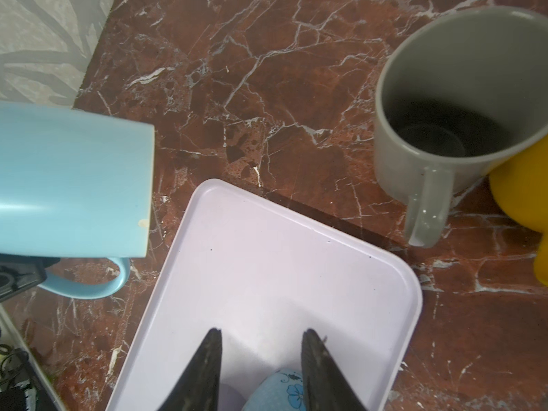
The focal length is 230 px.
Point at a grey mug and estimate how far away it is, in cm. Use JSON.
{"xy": [472, 89], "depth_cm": 15.9}
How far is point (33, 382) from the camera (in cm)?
39.2
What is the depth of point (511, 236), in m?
0.18
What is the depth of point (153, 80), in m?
0.41
